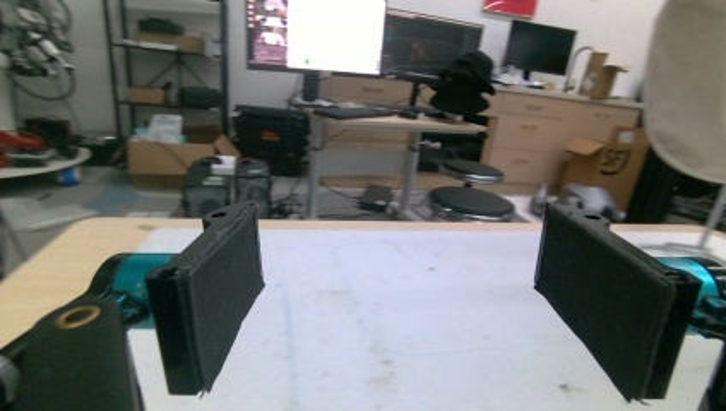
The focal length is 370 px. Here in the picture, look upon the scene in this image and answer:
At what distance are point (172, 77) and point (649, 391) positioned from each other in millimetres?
3186

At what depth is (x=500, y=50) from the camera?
3178 mm

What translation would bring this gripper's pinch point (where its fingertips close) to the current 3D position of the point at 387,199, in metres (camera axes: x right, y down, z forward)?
(0.158, -0.034, 2.270)

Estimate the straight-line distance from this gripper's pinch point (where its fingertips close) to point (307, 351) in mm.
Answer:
159

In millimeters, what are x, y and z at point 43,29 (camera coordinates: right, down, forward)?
(-1799, -985, 2088)

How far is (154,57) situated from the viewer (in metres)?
2.667

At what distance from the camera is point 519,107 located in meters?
2.752

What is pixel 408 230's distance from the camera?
44.7 cm

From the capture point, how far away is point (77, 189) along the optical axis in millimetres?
2059

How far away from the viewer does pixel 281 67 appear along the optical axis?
1.579 m

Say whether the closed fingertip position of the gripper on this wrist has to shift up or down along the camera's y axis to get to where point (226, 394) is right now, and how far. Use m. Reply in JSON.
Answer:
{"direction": "down", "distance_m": 0.097}

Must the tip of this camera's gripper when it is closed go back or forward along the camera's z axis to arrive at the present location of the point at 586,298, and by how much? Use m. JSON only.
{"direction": "back", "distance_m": 0.031}

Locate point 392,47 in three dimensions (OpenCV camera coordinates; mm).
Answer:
(156, -773, 1825)

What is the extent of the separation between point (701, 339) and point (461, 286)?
19.3cm

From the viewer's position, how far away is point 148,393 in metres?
0.195

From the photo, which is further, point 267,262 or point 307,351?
point 267,262

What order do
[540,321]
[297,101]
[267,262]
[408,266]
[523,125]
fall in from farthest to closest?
1. [523,125]
2. [297,101]
3. [408,266]
4. [267,262]
5. [540,321]

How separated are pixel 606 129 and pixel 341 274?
3.390m

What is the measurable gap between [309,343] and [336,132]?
8.123 ft

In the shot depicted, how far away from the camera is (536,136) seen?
2860 millimetres

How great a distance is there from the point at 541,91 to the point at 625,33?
1.329m

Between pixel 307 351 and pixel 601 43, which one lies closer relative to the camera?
pixel 307 351

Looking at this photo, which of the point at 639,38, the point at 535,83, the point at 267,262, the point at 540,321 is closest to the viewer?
the point at 540,321

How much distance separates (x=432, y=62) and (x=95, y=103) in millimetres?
2249

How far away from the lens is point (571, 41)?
3109 mm

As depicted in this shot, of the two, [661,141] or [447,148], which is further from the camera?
[447,148]

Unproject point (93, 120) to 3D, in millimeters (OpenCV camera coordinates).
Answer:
(-1833, -568, 2516)
